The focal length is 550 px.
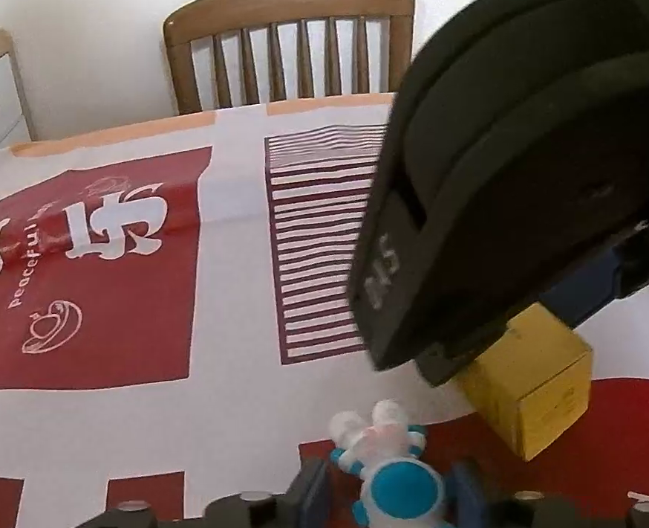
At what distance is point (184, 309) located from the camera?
0.24 meters

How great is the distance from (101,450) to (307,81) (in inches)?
38.33

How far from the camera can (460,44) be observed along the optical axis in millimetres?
57

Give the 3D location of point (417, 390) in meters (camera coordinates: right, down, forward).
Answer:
(0.032, 0.044, 0.190)

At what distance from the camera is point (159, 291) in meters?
0.25

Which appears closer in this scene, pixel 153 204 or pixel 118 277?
pixel 118 277

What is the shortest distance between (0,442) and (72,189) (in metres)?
0.20

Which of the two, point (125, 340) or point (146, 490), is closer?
point (146, 490)

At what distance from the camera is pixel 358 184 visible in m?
0.29

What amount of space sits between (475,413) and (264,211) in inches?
6.27

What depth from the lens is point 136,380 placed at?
0.21 m

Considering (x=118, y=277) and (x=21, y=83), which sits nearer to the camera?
(x=118, y=277)

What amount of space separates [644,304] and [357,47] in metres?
0.92

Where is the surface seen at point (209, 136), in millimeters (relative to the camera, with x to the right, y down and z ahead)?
(-84, -94, 395)

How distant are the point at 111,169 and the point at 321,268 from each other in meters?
0.20

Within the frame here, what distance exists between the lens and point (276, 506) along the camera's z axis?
10.5 cm

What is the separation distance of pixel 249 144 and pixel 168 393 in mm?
220

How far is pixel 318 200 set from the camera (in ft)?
0.96

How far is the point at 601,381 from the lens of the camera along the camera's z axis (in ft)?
0.60

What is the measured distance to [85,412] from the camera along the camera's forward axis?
0.19 meters

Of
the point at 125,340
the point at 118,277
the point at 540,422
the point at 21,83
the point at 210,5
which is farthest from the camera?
the point at 21,83

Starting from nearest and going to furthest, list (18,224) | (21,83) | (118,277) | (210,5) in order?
(118,277) → (18,224) → (210,5) → (21,83)

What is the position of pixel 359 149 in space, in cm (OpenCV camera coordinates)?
(2.1, -7.2, 34.6)
